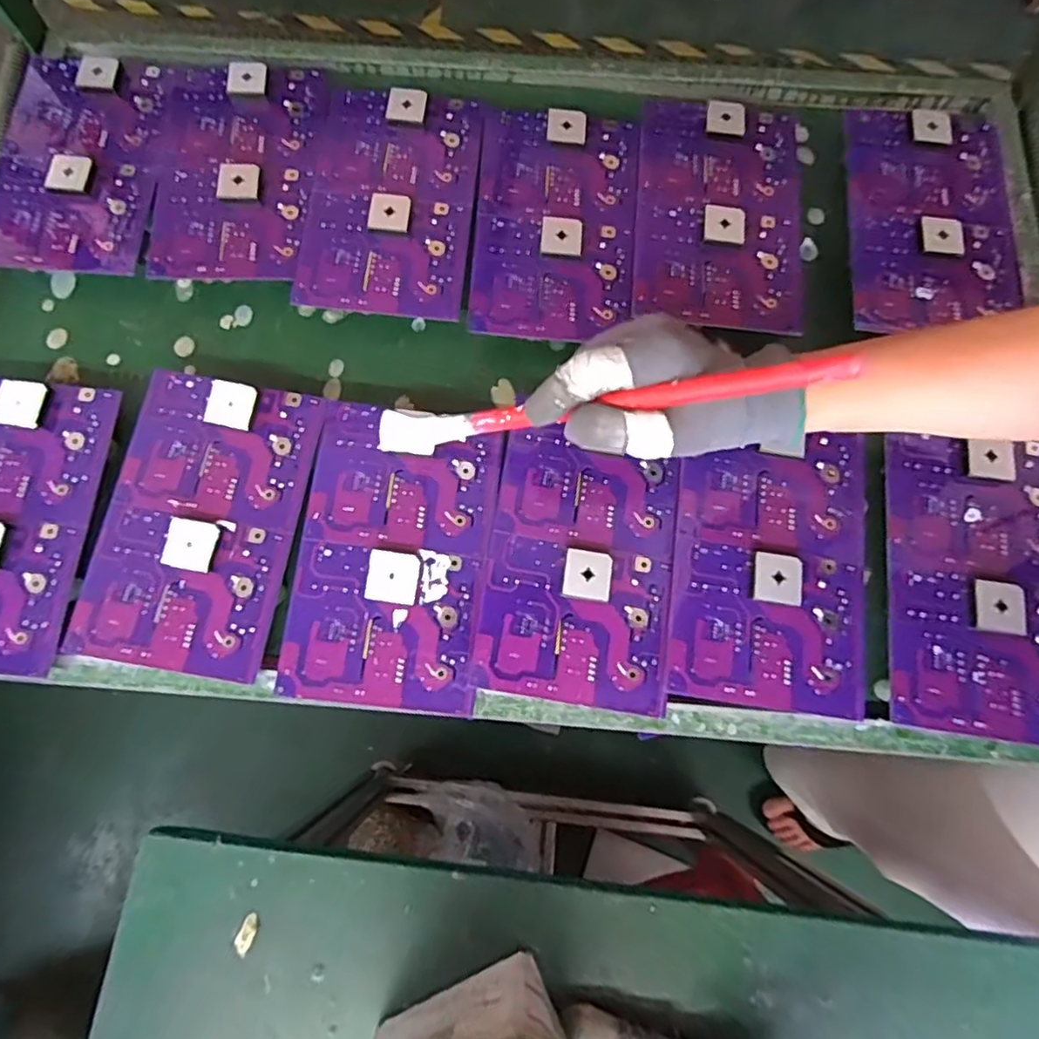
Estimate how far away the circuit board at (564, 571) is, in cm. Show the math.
Edge pixels: (557, 427), (557, 702)
Real size ≈ 18.0 cm
Size in the image = 702 - 427 = 275 px
Focal length ≈ 630 px
Depth = focal length × real size / size in the image = 630 × 18.0 / 275 = 41.2 cm
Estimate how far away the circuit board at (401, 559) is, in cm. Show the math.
Edge pixels: (374, 406), (337, 703)
Real size ≈ 20.0 cm
Size in the image = √((374 - 337)² + (703 - 406)²) = 299 px
Depth = focal length × real size / size in the image = 630 × 20.0 / 299 = 42.1 cm
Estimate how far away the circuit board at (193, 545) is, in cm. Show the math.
Edge pixels: (231, 381), (159, 670)
Real size ≈ 20.3 cm
Size in the image = √((231 - 159)² + (670 - 381)²) = 298 px
Depth = focal length × real size / size in the image = 630 × 20.3 / 298 = 42.9 cm
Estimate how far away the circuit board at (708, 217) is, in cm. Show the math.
Edge pixels: (718, 101), (718, 328)
Real size ≈ 17.4 cm
Size in the image = 328 - 101 = 227 px
Depth = focal length × real size / size in the image = 630 × 17.4 / 227 = 48.3 cm
